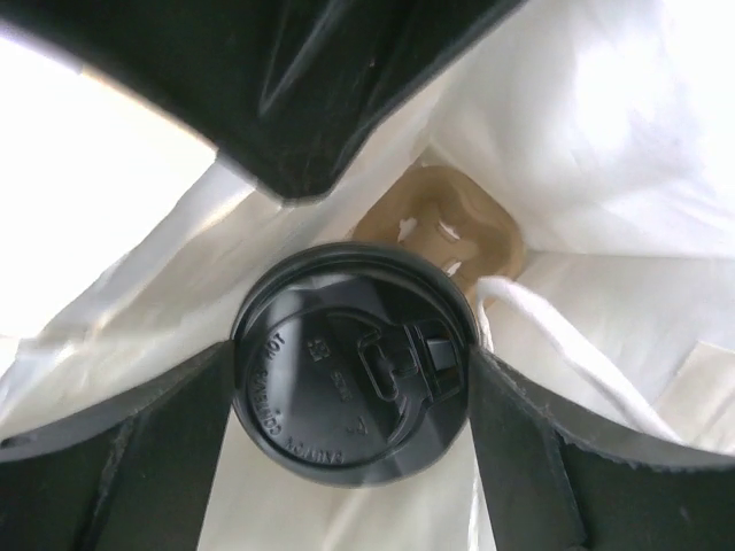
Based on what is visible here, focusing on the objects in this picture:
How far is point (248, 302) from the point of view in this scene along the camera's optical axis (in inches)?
5.74

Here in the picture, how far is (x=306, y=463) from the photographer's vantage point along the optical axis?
15.7 centimetres

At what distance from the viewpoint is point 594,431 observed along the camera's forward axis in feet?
0.255

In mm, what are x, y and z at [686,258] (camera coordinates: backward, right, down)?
(-318, 224, -15)

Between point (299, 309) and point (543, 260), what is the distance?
10.35 inches

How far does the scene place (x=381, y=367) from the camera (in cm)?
14.8

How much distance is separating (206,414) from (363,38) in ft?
0.315

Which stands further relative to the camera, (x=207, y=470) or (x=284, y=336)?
(x=284, y=336)

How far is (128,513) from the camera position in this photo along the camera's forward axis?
7.9 centimetres

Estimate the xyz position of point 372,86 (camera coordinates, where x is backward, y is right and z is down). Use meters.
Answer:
(-0.083, 0.000, -0.036)

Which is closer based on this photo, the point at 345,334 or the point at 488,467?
the point at 488,467

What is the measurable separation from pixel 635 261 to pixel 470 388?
0.258 m

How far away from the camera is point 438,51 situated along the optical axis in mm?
70

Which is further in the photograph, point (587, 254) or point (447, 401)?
point (587, 254)

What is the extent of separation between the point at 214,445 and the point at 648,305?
0.315m

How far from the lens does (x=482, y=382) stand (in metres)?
0.122

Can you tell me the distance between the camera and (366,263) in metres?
0.144
